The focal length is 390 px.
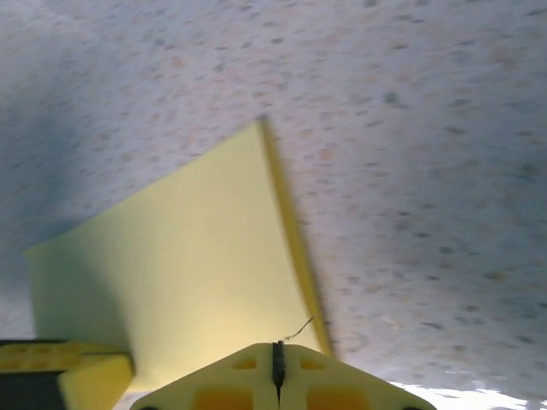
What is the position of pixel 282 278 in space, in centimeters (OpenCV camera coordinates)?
(0.3, 2.7, 14.2)

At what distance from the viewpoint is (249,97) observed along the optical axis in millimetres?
148

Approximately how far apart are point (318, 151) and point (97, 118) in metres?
0.13

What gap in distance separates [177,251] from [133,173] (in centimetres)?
4.7

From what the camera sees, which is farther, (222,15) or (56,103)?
(56,103)

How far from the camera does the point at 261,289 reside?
14.8 centimetres

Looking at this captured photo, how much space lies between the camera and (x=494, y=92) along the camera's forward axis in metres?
0.10

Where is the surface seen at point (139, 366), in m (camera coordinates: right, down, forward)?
(-0.068, 0.082, 0.194)

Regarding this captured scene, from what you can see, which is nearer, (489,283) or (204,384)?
(204,384)

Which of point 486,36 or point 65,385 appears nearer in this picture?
point 486,36

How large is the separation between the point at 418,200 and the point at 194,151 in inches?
3.70

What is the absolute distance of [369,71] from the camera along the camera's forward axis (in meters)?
0.12

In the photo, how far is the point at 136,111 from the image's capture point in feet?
0.61

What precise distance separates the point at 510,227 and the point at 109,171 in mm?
180

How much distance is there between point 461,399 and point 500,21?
0.10 m

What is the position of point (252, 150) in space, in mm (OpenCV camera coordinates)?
(-8, -20, 148)

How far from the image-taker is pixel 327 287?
0.433 ft

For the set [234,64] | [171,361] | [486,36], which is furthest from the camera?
[171,361]

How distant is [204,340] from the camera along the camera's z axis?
0.17 meters

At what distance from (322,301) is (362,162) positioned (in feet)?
0.16

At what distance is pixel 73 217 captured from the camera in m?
0.23

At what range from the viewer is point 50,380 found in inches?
6.23

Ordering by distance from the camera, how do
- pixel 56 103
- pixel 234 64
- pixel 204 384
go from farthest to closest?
pixel 56 103 > pixel 234 64 > pixel 204 384
